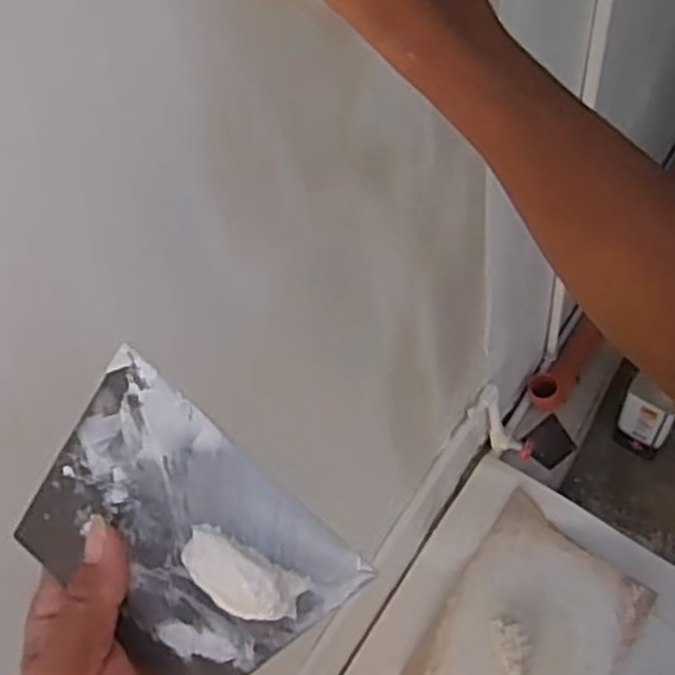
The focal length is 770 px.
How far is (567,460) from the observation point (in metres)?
1.60

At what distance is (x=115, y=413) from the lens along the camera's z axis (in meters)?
0.36

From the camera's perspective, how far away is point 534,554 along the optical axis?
4.831ft

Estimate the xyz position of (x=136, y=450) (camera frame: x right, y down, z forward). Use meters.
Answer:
(-0.087, 0.050, 0.362)

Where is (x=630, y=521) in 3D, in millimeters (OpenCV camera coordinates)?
(602, 380, 1531)

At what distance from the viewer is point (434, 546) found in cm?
149.7

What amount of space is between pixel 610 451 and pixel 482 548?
332mm

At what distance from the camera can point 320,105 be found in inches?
21.78

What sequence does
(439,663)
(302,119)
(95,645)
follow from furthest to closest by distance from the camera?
(439,663)
(302,119)
(95,645)

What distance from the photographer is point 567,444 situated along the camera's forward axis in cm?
159.2

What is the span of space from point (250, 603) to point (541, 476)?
1.29 meters

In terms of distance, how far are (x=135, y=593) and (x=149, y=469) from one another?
5.5 cm

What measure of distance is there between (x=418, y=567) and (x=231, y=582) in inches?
46.99

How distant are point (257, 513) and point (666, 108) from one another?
1.73 m

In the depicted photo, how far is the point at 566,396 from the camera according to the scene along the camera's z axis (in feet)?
5.16

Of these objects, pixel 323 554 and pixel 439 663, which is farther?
pixel 439 663

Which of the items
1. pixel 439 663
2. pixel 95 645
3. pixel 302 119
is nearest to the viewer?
pixel 95 645

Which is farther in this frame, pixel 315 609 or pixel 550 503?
pixel 550 503

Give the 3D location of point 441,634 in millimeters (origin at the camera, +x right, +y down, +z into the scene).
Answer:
(195, 547, 1426)

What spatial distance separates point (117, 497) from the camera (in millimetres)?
363

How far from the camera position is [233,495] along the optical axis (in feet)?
1.16

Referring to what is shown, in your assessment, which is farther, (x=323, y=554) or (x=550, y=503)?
(x=550, y=503)

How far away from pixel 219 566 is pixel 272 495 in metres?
0.04
